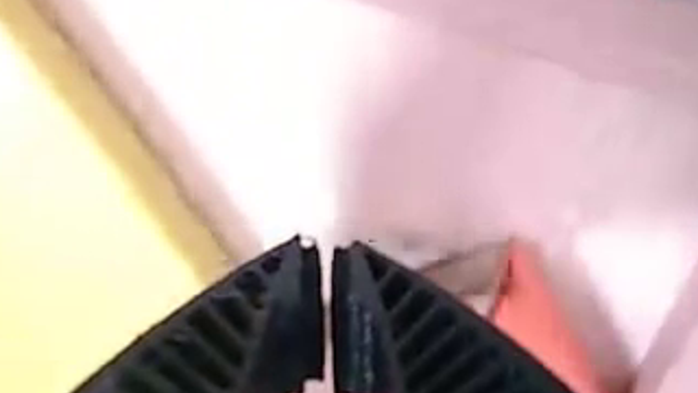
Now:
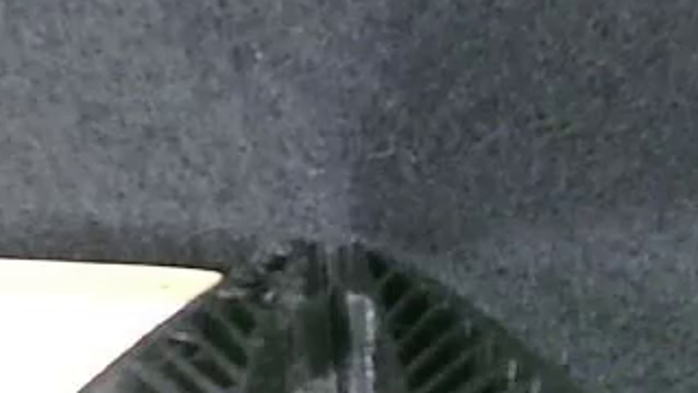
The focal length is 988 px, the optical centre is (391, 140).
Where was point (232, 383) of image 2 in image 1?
on the gripper
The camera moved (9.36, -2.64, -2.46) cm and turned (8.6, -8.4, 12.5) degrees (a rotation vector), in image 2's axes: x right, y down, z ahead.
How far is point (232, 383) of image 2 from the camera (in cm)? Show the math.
Same point in image 1: it moves with the camera, so can't triangulate
Depth ≈ 10.1 cm
